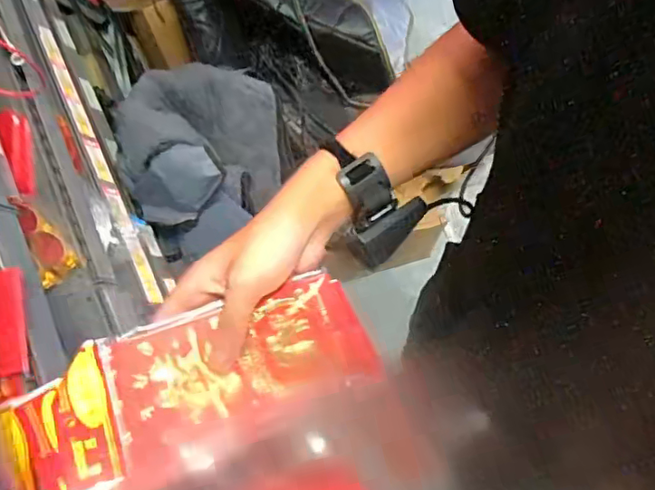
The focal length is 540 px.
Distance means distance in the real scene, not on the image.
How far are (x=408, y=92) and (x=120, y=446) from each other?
0.328 m

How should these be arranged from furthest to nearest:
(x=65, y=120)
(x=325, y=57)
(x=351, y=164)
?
(x=325, y=57) → (x=65, y=120) → (x=351, y=164)

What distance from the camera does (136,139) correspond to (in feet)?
3.967

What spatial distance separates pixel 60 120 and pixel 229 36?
0.509 metres

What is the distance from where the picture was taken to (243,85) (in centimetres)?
129.8

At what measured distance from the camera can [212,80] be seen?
131.1 cm

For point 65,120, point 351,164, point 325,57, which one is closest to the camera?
point 351,164

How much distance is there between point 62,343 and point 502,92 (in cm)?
54.0

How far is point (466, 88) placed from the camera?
40.9cm

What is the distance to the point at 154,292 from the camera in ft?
2.985

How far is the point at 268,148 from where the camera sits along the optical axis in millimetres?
1255

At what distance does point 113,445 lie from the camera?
34.9cm

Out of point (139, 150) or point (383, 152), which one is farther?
point (139, 150)

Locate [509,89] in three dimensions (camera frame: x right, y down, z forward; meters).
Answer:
(0.131, -0.112, 0.387)

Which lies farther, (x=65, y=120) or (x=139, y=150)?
(x=139, y=150)

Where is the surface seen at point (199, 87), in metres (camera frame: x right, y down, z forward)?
(-0.301, -0.372, 1.295)

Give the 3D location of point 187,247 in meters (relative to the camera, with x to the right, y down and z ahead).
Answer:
(-0.302, 0.006, 1.179)

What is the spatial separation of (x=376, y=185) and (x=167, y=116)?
957 mm

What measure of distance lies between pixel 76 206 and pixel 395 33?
40.93 inches

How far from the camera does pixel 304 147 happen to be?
1249 mm

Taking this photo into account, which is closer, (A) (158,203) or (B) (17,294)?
(B) (17,294)

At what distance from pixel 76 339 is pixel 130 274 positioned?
0.231 m

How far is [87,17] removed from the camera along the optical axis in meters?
1.631
